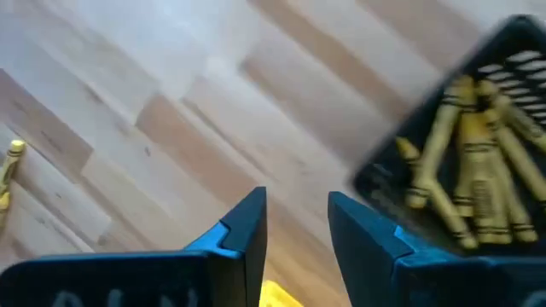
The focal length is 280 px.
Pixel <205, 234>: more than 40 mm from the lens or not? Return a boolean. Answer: true
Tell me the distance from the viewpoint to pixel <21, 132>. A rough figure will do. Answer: 257 mm
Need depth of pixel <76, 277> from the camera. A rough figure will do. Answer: 36 mm
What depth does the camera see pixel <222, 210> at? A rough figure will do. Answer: 232 mm
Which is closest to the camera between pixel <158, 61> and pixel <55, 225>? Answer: pixel <158, 61>
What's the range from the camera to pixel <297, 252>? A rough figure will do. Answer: 225 mm
